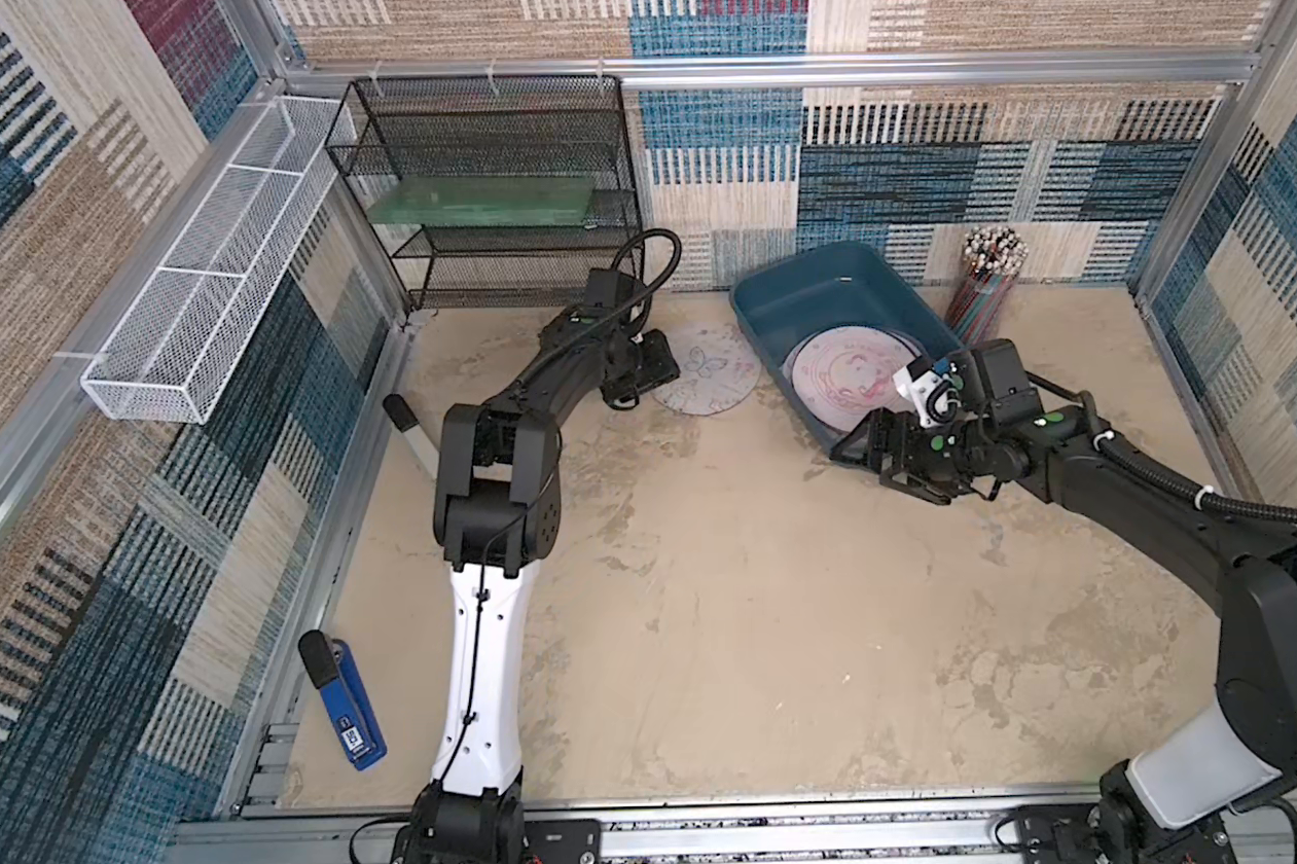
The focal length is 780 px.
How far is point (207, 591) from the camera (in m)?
0.828
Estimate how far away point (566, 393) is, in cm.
73.3
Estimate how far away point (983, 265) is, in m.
1.019
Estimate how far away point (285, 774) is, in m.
0.805
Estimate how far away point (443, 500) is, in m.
0.653
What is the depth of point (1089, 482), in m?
0.603
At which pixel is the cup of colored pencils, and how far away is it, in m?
(994, 254), 1.029 m
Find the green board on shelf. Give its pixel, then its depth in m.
(419, 202), 0.997 m
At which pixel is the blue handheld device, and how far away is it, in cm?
(329, 660), 83.7 cm
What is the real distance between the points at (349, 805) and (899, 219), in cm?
100.6
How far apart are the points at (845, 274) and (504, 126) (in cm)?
53.7
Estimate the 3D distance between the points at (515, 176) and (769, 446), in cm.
52.5
